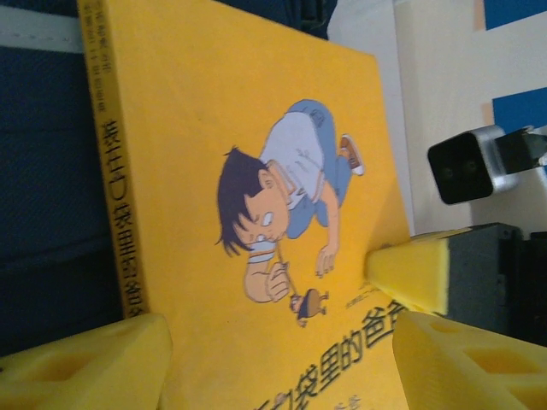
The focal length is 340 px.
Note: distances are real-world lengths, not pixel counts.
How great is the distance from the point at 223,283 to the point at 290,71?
0.091 metres

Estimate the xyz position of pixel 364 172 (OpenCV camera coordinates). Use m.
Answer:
(0.047, -0.016, 0.173)

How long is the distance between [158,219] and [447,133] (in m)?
0.602

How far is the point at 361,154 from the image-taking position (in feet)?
0.566

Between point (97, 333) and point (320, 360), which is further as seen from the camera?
point (320, 360)

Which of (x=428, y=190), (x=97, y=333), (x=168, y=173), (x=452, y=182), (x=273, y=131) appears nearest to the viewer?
(x=97, y=333)

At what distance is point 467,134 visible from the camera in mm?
197

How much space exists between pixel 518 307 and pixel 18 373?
20.3cm

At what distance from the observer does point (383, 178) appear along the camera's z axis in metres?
0.183

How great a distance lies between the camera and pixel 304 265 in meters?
0.142

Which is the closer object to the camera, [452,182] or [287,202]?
[287,202]

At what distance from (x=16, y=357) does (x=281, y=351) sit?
8.6cm

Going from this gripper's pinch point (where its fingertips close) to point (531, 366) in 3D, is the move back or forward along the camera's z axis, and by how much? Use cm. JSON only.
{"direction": "back", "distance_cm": 3.0}

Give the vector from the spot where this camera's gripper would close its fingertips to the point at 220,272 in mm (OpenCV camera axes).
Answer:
(-20, -12, 20)

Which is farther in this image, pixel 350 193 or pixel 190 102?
pixel 350 193

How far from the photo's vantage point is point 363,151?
6.82 inches

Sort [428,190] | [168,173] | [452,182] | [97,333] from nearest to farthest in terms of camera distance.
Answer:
[97,333]
[168,173]
[452,182]
[428,190]

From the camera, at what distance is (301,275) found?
140 millimetres

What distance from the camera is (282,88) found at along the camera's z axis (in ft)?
0.453

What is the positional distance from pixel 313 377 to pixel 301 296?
0.035m

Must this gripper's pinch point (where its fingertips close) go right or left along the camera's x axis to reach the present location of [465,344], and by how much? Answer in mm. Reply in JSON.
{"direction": "right", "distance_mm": 39}

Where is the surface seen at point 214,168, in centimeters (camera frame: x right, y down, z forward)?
(-2.0, -1.2, 11.4)

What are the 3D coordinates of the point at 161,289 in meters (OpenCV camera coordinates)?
(-0.033, 0.025, 0.098)

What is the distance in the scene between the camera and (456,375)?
63 millimetres

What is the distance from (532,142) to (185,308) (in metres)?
0.204

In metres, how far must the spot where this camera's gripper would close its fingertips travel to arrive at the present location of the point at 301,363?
0.053

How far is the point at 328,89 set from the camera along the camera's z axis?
158 millimetres
